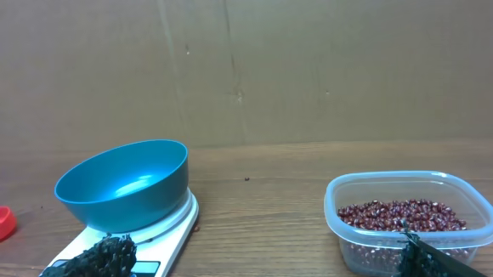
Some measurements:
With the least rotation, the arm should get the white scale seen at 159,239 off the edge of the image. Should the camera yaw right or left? Right
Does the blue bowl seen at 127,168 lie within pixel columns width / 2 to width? No
